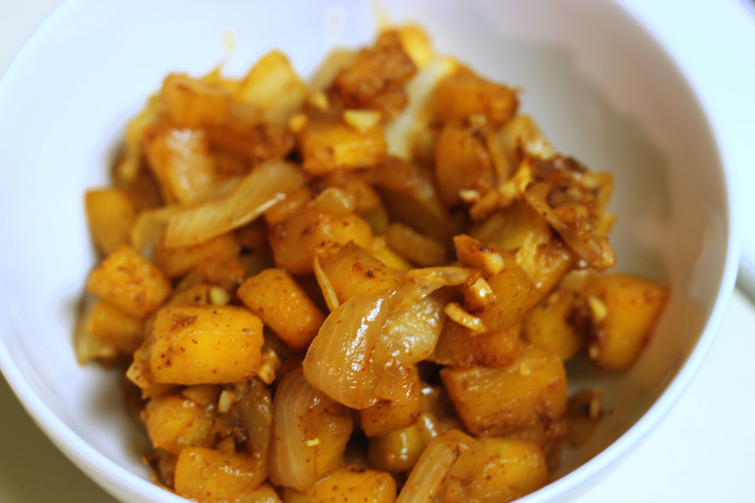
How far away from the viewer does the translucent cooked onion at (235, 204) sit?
191 millimeters
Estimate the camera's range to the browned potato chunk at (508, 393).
177 millimeters
